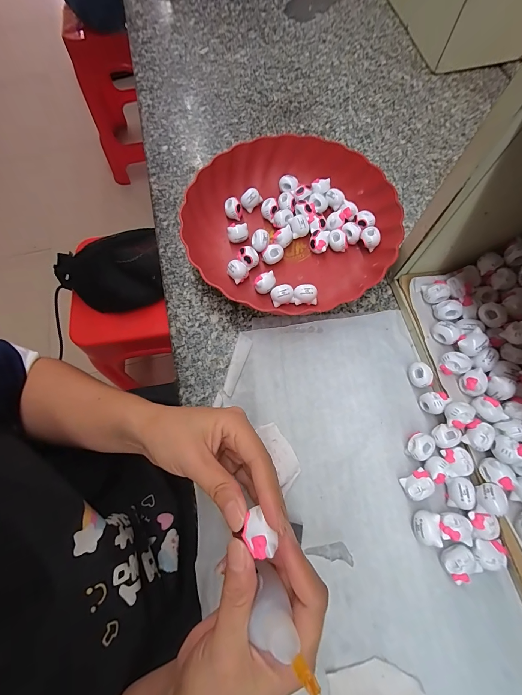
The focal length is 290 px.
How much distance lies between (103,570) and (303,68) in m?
0.74

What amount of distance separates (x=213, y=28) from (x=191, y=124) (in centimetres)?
27.7

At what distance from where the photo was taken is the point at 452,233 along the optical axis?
268mm

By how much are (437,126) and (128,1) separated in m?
0.67

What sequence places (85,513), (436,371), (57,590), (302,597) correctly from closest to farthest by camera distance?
1. (302,597)
2. (57,590)
3. (85,513)
4. (436,371)

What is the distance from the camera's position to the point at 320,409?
0.30 metres

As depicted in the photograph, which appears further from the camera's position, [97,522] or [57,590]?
[97,522]

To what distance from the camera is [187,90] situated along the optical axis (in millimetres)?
490

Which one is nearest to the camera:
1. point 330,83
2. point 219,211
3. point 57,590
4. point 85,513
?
point 57,590

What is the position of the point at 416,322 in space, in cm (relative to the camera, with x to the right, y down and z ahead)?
(16.8, -2.7, 31.6)

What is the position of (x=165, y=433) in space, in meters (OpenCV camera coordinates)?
(-0.066, 0.059, 0.202)

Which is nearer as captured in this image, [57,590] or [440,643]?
[57,590]

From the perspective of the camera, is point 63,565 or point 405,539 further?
point 405,539

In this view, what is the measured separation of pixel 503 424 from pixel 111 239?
25.66 inches

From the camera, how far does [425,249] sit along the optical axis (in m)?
0.29

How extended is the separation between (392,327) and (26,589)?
36.8 centimetres

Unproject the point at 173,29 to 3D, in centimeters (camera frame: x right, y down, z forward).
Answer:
(-16.9, -61.3, 56.6)

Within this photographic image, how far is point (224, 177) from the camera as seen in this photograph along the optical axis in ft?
1.22

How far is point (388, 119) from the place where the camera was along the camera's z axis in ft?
1.49

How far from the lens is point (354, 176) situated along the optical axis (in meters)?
0.37

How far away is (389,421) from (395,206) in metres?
0.24

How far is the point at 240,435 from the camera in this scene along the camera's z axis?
19.2cm

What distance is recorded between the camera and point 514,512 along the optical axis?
251mm
